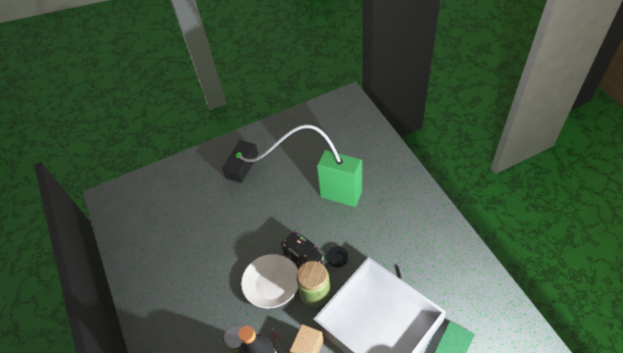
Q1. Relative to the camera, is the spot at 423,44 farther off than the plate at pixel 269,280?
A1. yes

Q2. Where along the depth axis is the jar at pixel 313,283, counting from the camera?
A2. About 1.26 m from the camera.

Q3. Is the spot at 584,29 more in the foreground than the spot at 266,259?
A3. no

